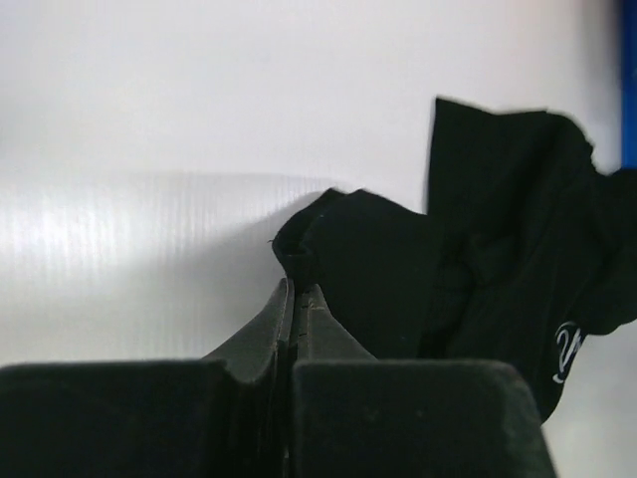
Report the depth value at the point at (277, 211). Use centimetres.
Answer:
Depth: 27.1 centimetres.
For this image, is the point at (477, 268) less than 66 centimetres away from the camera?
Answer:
yep
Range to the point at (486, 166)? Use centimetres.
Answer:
32.3 centimetres from the camera.
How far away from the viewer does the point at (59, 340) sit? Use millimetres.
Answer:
Close to 223 millimetres.
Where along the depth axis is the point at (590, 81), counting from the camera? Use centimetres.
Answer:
Close to 39.6 centimetres.
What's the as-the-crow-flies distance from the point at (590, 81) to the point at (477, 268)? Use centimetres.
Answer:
Best guess: 26.6 centimetres.
